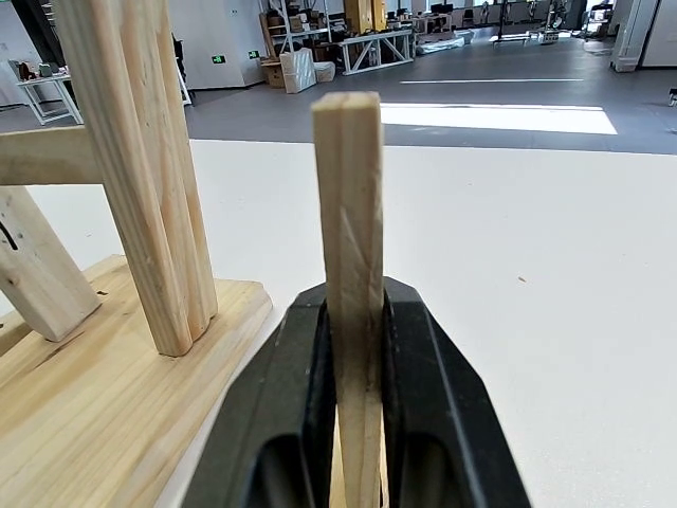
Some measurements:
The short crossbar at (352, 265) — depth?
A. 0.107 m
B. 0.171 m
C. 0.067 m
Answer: C. 0.067 m
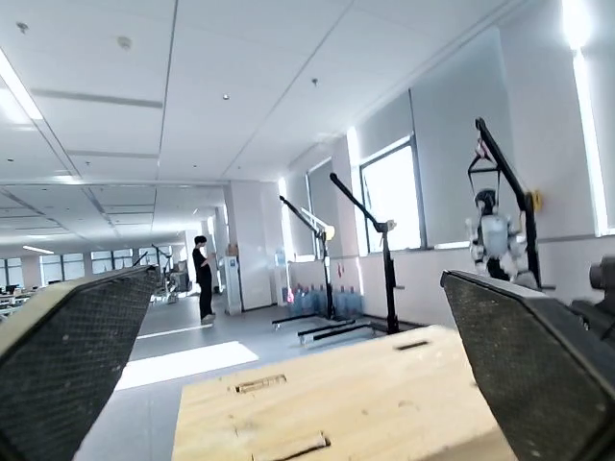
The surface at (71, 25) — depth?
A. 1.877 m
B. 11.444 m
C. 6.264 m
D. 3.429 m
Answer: A. 1.877 m
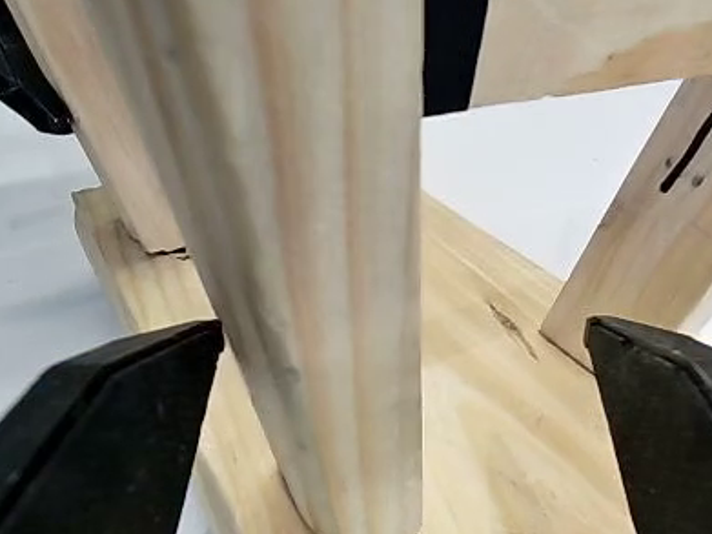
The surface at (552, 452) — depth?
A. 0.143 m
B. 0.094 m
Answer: A. 0.143 m
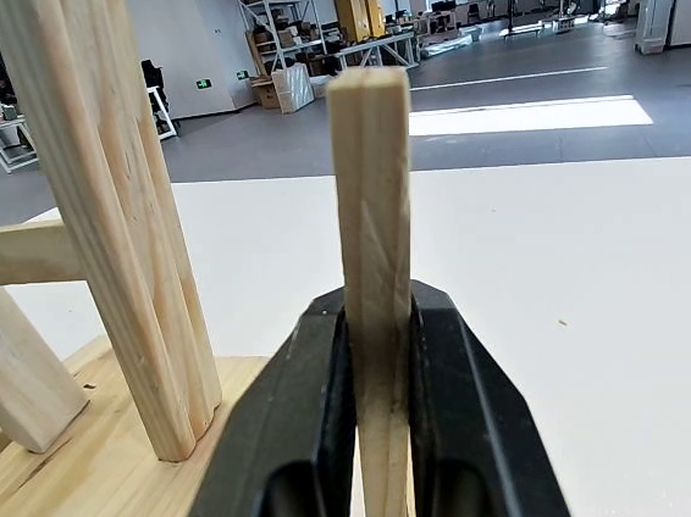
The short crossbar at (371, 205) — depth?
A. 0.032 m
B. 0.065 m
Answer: B. 0.065 m
